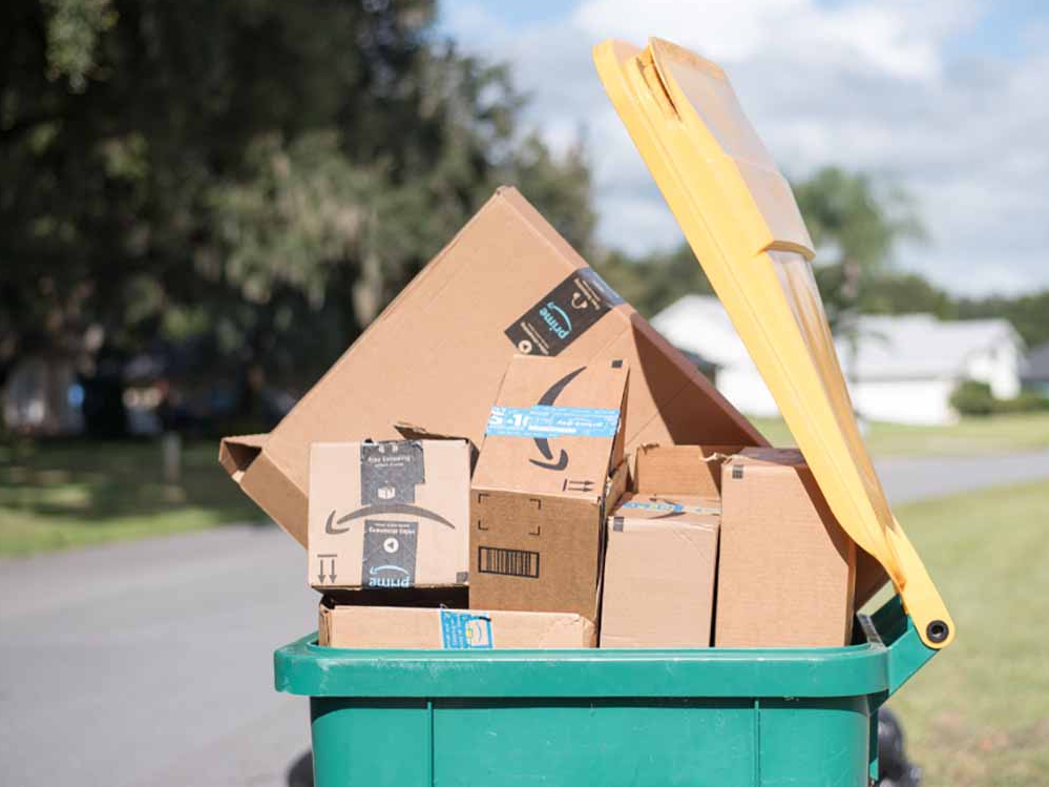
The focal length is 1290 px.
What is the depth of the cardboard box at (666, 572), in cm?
323.6
